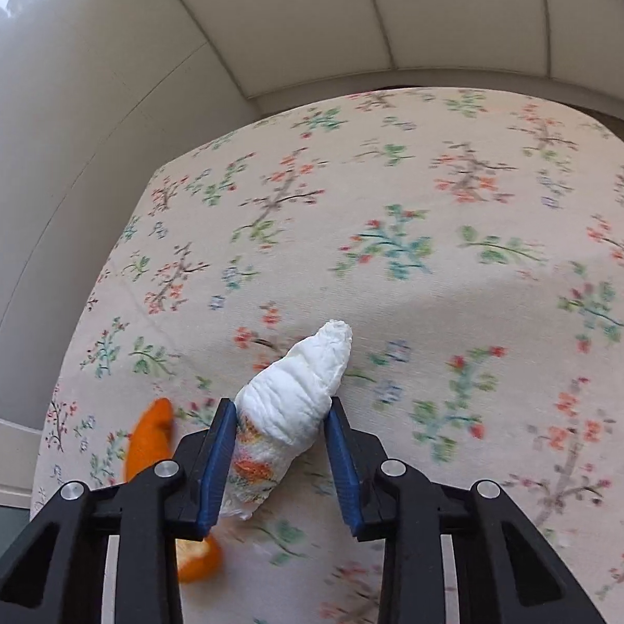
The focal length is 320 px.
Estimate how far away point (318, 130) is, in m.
0.199
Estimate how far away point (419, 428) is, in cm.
11.7
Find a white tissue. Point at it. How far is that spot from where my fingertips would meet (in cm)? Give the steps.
Where the fingertips would meet: at (283, 419), depth ≈ 12.9 cm
White tissue: at (284, 405), depth ≈ 10.9 cm
Forward = object depth - fingertip depth = 10.9 - 12.9 = -2.0 cm
Right of the fingertips ≈ 0.0 cm
Down from the fingertips ≈ -1.1 cm
Distance = sqrt(forward^2 + right^2 + down^2) = sqrt((-2.0)^2 + 0.0^2 + (-1.1)^2) = 2.3 cm
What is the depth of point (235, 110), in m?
0.662
